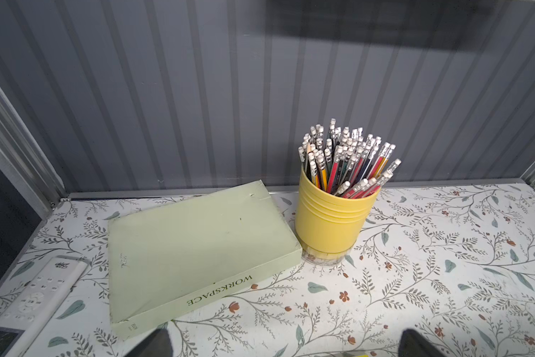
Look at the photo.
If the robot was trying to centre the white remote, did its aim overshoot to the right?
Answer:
yes
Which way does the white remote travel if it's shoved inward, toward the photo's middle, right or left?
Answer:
right
